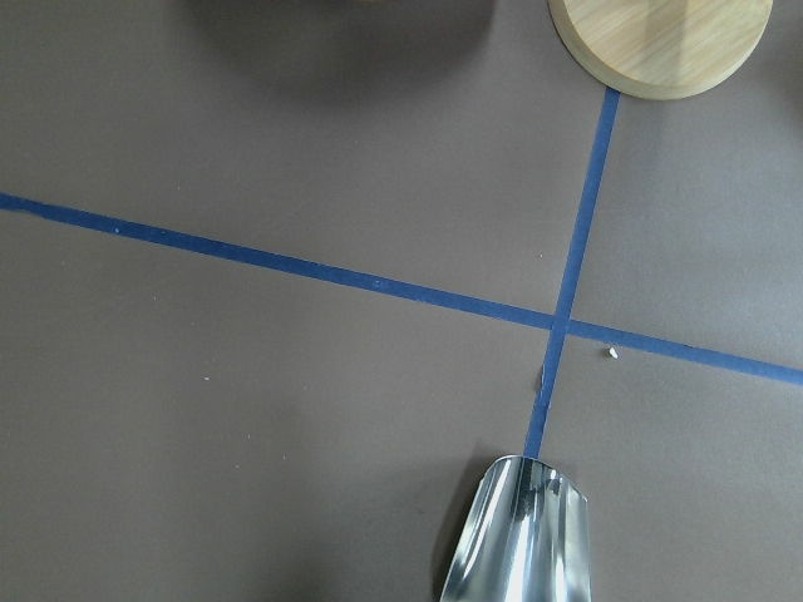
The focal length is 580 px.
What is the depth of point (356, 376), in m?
0.372
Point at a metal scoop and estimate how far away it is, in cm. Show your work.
Pixel: (522, 548)
Edges: (463, 529), (586, 529)
Apparent size = 586 - 463 = 123 px
Physical size ~ 7.9 cm
Distance from the camera = focal length * physical size / apparent size = 580 * 7.9 / 123 = 37.3 cm
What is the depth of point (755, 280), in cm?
39.0
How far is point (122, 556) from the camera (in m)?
0.362
